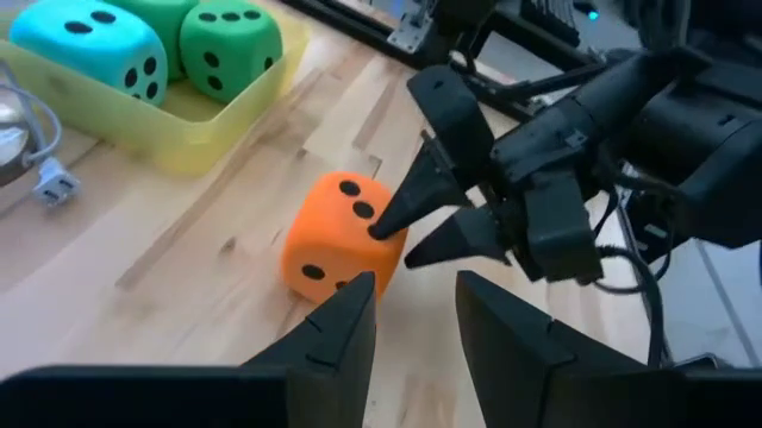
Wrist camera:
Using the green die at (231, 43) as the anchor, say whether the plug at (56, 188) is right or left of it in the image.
Left.
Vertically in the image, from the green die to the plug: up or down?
Down.
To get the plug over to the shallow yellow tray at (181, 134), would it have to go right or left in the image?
Right.
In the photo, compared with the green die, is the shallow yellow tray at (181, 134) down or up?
Down.
